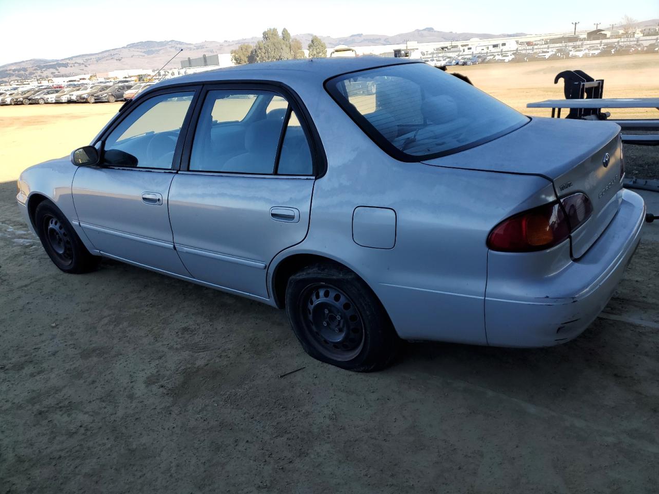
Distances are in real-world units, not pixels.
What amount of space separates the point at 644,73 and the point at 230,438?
3129 centimetres

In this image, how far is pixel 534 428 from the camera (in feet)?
8.29

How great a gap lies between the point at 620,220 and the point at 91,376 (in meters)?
3.14

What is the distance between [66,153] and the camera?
13.2m

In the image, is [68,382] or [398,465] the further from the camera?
[68,382]

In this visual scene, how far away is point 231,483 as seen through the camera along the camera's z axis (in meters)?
2.39

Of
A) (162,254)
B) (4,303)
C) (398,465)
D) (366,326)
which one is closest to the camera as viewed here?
(398,465)

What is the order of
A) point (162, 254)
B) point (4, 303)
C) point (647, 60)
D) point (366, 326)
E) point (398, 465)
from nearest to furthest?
point (398, 465)
point (366, 326)
point (162, 254)
point (4, 303)
point (647, 60)

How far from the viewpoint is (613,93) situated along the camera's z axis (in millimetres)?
17604

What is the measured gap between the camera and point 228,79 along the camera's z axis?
3.37 meters

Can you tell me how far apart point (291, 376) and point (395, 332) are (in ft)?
2.20

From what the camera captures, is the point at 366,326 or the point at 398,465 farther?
the point at 366,326

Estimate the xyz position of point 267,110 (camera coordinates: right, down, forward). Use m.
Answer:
(-0.36, -0.79, 3.20)

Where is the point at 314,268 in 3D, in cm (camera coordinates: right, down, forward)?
(-8, 11, 293)

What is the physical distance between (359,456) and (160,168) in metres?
2.25

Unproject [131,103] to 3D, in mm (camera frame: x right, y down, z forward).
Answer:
(-1414, -1028, 3946)

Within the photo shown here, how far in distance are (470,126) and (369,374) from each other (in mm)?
1458

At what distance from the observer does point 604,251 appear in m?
2.58

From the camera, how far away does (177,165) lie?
3.50 metres

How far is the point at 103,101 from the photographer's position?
3974 centimetres

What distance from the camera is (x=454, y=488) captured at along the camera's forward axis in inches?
87.7

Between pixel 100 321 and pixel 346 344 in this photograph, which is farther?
pixel 100 321

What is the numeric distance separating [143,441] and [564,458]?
1941 mm
